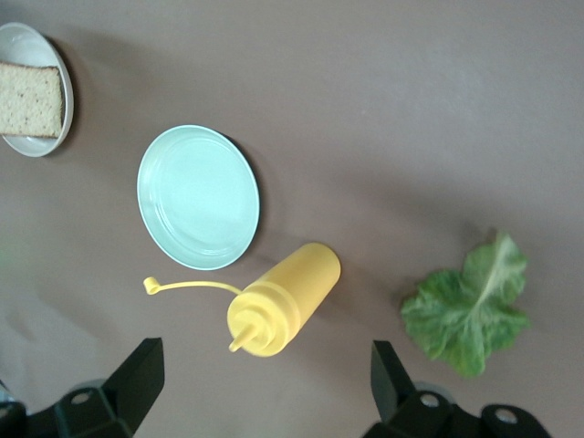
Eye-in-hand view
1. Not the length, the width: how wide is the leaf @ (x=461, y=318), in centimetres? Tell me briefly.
The breadth of the leaf @ (x=461, y=318) is about 10.8 cm.
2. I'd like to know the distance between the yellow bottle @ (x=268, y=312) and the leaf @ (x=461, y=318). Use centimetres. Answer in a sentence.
Between the yellow bottle @ (x=268, y=312) and the leaf @ (x=461, y=318), the distance is 22.4 cm.
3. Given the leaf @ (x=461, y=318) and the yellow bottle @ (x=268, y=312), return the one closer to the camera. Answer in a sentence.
Of the yellow bottle @ (x=268, y=312) and the leaf @ (x=461, y=318), the one nearer the lens is the yellow bottle.
